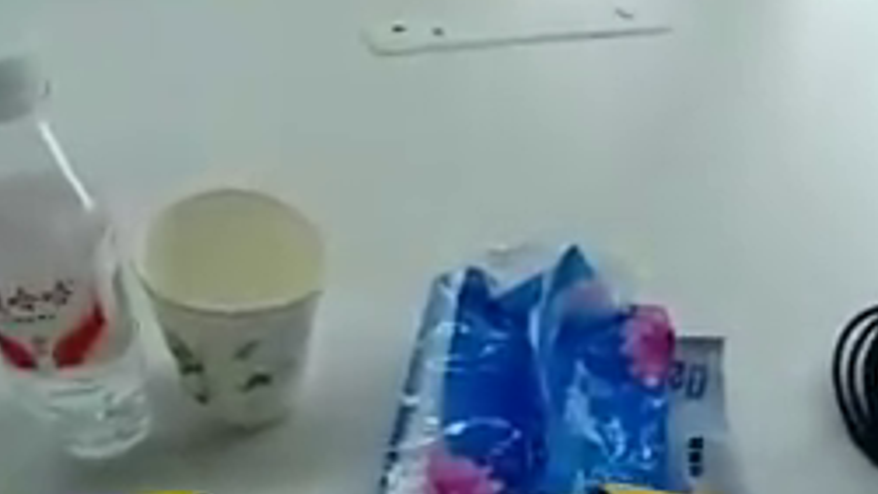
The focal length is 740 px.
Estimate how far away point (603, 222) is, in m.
0.424
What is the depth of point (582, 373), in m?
0.295
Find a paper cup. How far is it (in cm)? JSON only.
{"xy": [229, 261], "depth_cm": 29.3}
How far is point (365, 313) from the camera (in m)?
0.354
